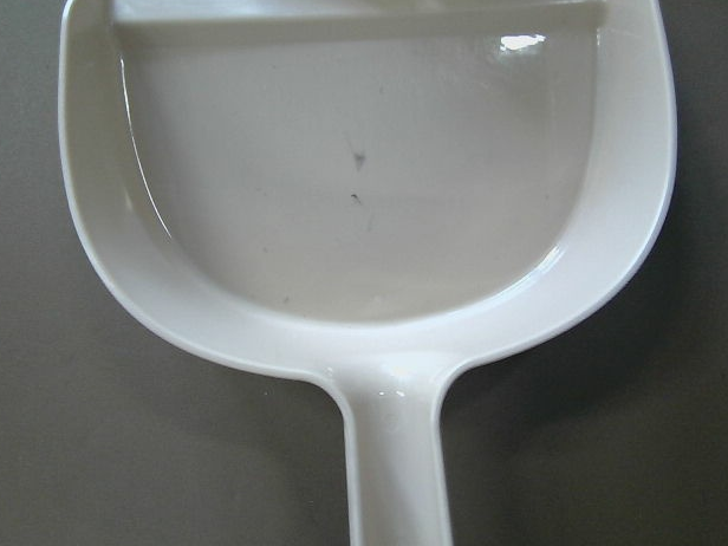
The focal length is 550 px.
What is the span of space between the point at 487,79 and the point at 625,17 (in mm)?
64

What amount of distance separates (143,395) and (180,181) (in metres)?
0.09

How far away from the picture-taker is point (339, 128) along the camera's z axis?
0.24 meters

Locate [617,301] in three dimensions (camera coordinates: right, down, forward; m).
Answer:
(0.110, 0.013, 0.239)

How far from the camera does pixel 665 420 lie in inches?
9.26

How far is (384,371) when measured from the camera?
188 millimetres

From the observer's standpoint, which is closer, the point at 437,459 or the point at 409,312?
the point at 437,459

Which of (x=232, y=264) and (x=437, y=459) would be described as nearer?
(x=437, y=459)

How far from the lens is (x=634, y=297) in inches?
9.41

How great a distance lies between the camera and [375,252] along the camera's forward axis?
9.35 inches

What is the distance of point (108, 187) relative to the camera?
0.23 meters

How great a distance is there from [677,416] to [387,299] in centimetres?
13.4

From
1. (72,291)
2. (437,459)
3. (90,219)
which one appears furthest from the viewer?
(72,291)

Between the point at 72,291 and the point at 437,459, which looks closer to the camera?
the point at 437,459

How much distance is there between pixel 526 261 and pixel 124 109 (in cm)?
18.7

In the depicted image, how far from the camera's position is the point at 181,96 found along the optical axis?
241 millimetres

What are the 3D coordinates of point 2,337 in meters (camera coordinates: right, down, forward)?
(-0.154, 0.027, 0.232)

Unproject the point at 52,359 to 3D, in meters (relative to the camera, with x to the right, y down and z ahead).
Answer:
(-0.132, 0.037, 0.232)

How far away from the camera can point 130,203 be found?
0.764 feet

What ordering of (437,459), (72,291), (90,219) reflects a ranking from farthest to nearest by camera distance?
(72,291), (90,219), (437,459)

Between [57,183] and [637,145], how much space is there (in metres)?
0.24

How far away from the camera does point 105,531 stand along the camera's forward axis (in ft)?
0.74

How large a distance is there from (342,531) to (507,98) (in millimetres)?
199
